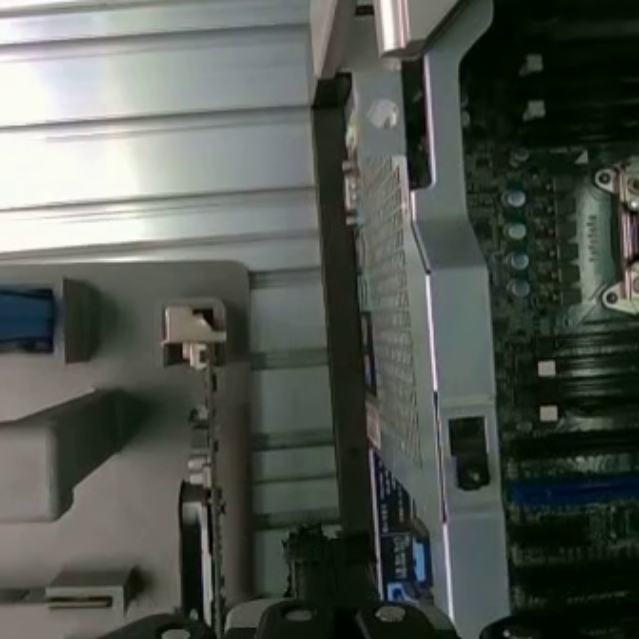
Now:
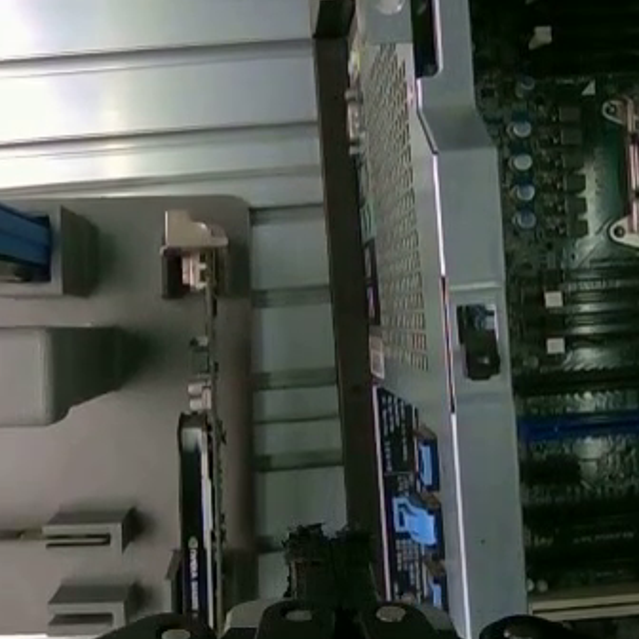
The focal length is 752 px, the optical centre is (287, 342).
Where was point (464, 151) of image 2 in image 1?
[456, 268]
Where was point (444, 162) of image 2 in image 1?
[436, 280]
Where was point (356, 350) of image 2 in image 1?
[353, 415]
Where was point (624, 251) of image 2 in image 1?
[617, 317]
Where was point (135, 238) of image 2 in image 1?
[136, 302]
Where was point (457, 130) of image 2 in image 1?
[449, 242]
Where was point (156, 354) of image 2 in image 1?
[158, 414]
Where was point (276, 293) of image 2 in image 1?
[275, 355]
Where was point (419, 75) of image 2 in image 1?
[412, 187]
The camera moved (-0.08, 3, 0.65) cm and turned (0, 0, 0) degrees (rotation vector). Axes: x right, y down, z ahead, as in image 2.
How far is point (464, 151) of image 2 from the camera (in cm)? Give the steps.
In image 1: (456, 268)
Lens distortion: small
Without the rotation = (456, 268) rotated by (0, 0, 0) degrees = (456, 268)
Disparity in y = 268 − 151 = 117 px
Pixels from centre = 268 − 342 = -74 px
Depth = (focal length × move down − pixels from centre × move ahead) ÷ disparity = (752 × 3 − (-74) × 0.65) ÷ 117 = (2256 − (-48.1)) ÷ 117 = 2304.1 ÷ 117 = 19.7 cm
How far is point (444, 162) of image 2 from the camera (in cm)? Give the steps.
In image 1: (436, 280)
Lens distortion: small
Without the rotation = (436, 280) rotated by (0, 0, 0) degrees = (436, 280)
Disparity in y = 280 − 162 = 118 px
Pixels from centre = 280 − 342 = -62 px
Depth = (focal length × move down − pixels from centre × move ahead) ÷ disparity = (752 × 3 − (-62) × 0.65) ÷ 118 = (2256 − (-40.3)) ÷ 118 = 2296.3 ÷ 118 = 19.5 cm
